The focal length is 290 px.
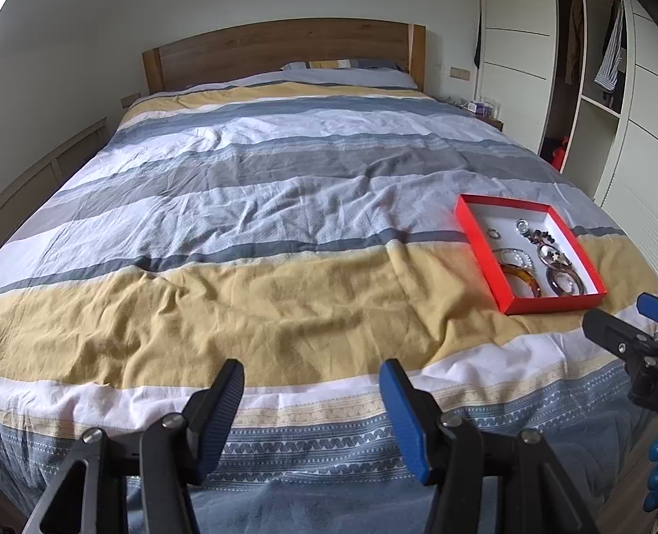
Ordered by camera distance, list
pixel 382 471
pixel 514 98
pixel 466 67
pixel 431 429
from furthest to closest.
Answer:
1. pixel 466 67
2. pixel 514 98
3. pixel 382 471
4. pixel 431 429

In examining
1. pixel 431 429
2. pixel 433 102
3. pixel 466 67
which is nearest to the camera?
pixel 431 429

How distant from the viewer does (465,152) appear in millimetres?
657

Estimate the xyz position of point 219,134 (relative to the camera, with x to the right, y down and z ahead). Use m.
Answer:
(-0.330, -0.416, 0.784)

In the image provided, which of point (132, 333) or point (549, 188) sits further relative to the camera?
point (549, 188)

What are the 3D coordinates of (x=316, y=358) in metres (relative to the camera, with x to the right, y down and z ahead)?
(-0.011, 0.082, 0.250)

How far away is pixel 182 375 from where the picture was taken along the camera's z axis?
9.13 inches

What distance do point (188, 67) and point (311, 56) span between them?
79.9cm

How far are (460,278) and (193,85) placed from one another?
5.955 ft

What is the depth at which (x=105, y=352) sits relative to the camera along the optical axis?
24.0cm

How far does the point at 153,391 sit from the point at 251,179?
41.0 cm

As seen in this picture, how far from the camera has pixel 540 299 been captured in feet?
0.90

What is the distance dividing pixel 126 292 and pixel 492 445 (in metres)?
0.39

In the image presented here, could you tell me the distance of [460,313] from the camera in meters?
0.29

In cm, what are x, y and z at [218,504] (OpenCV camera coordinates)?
(-7.4, 16.1, 13.6)

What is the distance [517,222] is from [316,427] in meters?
0.45

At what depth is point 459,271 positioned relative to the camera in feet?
1.12

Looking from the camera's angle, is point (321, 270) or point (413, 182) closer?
point (321, 270)

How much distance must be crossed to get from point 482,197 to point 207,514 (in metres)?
0.52

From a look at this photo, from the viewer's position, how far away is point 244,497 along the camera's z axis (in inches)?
5.66

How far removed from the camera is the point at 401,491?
0.494ft

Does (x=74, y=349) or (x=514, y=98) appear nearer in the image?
(x=74, y=349)

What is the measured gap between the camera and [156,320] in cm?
27.5
